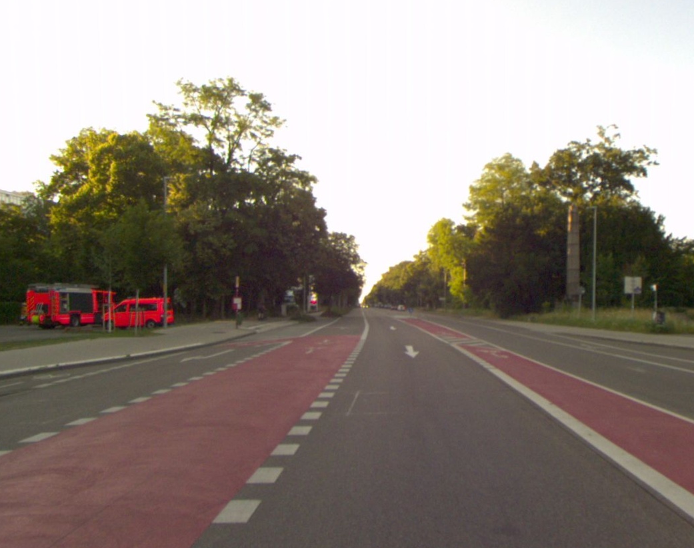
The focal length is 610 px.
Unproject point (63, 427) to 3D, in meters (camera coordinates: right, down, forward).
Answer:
(-4.15, 2.30, 9.26)

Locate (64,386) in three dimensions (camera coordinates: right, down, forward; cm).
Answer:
(-628, 257, 1411)

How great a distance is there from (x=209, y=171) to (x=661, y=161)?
5074cm

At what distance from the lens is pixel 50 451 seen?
7558 mm

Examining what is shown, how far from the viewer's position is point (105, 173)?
59772 millimetres

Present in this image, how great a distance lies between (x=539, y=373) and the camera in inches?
548

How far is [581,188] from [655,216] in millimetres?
7825

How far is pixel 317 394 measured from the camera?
37.4ft

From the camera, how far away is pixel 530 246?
63103 mm

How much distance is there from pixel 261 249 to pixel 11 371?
3661 centimetres

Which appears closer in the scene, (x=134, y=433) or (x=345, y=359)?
(x=134, y=433)

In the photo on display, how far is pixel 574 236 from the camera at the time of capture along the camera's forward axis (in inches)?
2389

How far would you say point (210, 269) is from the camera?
5257 centimetres

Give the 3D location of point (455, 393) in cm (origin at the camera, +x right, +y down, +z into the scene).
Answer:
(206, 221, 1098)

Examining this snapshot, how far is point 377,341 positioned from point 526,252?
3917 cm

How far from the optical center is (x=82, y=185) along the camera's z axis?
6687 cm

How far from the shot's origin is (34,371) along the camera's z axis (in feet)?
53.9

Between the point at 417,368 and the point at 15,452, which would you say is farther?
the point at 417,368

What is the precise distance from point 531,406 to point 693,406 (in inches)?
111

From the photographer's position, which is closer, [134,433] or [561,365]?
[134,433]

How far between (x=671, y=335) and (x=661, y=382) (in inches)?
836

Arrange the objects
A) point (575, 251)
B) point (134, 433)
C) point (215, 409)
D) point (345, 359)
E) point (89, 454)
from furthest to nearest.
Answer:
point (575, 251)
point (345, 359)
point (215, 409)
point (134, 433)
point (89, 454)

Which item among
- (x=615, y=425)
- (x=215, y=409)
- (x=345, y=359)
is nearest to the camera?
(x=615, y=425)
